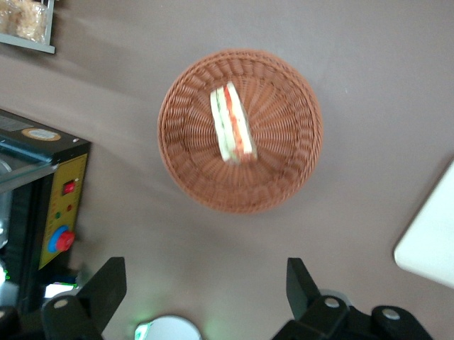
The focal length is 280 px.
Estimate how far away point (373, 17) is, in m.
0.467
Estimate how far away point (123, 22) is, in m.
0.502
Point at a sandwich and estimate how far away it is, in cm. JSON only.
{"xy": [233, 123], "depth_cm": 44.2}
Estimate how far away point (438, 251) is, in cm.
57.2
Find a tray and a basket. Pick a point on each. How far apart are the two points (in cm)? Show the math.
Tray: at (433, 241), depth ≈ 56.6 cm
Basket: at (283, 162), depth ≈ 53.5 cm
Offset in the image plane ≈ 35.6 cm
Depth offset = 56.6 − 53.5 = 3.1 cm
Distance = √(offset in the image plane² + depth offset²) = √(35.6² + 3.1²) = 35.7 cm
